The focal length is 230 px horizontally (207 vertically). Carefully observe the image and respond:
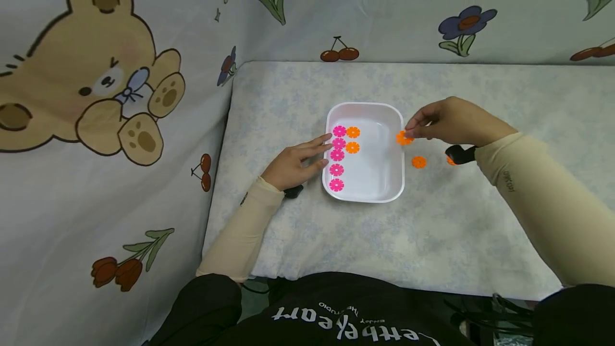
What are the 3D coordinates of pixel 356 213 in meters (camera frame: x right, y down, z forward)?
(0.114, 0.098, 0.493)

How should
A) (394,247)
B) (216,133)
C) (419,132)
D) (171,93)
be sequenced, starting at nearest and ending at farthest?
(171,93) → (419,132) → (394,247) → (216,133)

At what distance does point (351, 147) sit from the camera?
537 millimetres

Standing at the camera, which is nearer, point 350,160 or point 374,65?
point 350,160

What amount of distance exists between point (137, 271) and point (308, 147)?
35.2 cm

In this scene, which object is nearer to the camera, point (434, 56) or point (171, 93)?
point (171, 93)

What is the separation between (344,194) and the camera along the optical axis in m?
0.502

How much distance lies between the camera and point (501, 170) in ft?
1.001

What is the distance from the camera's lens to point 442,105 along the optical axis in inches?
14.16

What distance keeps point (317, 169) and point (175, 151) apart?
0.846 ft

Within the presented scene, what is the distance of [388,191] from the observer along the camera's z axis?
499 mm

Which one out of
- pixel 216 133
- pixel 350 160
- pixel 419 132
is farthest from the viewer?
pixel 216 133

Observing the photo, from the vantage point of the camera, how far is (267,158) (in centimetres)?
54.3

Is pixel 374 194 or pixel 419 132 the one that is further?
pixel 374 194

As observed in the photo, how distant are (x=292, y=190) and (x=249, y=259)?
173 millimetres

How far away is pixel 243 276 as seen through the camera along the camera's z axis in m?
0.431

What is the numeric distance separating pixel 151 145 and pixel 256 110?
0.314 m

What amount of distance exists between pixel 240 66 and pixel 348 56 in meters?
0.295

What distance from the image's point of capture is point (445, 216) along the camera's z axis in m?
0.481

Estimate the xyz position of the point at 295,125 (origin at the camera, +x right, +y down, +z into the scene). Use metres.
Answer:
(-0.023, -0.132, 0.567)

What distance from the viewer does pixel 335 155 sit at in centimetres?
53.4

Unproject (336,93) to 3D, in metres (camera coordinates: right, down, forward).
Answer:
(0.081, -0.231, 0.587)

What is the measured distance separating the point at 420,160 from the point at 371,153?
0.114 metres
